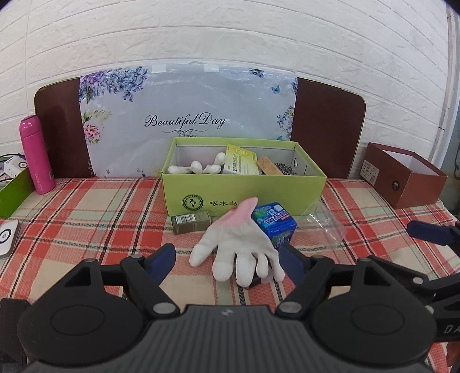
[request] Quick check: is the blue box at pixel (272, 218) more than 6 inches wide? Answer yes or no.
[reply] no
[request] Relative to the green box at pixel (213, 193), how far left/right, up/down and forward/back is the white glove at pixel (235, 235), using the camera's directions?
[reply] 1.3 inches right / 2.3 inches down / 1.9 inches back
[request] If the white glove at pixel (235, 235) had to go to where the blue box at pixel (272, 218) is, what would the move be in the camera's left/right, up/down and forward/back directions?
[reply] 2.1 inches right / 0.9 inches up / 0.4 inches forward
